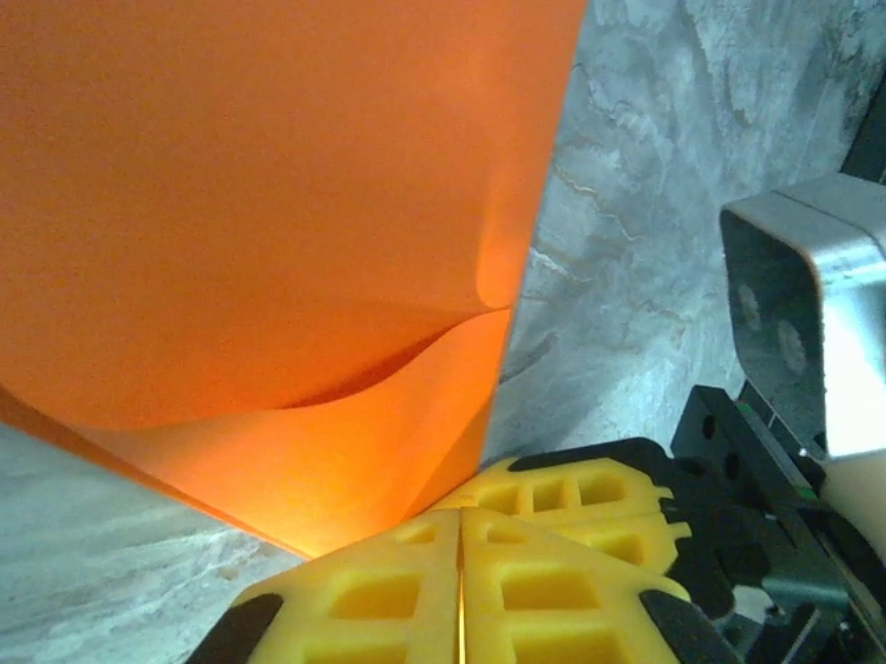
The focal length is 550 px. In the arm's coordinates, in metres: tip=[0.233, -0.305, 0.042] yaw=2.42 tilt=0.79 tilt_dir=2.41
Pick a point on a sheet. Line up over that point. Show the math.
Sheet: at (277, 208)
Where the gripper would land: (366, 467)
Error right in the picture: about -0.011 m
Error up in the picture: about 0.055 m
Picture right, in the arm's axes = (cos(yaw), sin(yaw)) = (cos(2.42), sin(2.42)) = (-0.751, 0.661)
Picture up, in the arm's axes = (-sin(yaw), cos(yaw)) = (-0.661, -0.751)
Move = error right * picture right + error up * picture up = -0.011 * (-0.751, 0.661) + 0.055 * (-0.661, -0.751) = (-0.028, -0.049) m
Goal = tip + move = (0.233, -0.305) + (-0.028, -0.049) = (0.205, -0.354) m
Length of the move = sqrt((-0.028)^2 + (-0.049)^2) = 0.056 m
Lined up before the move (within 0.02 m)? 0.056 >= 0.02, so no
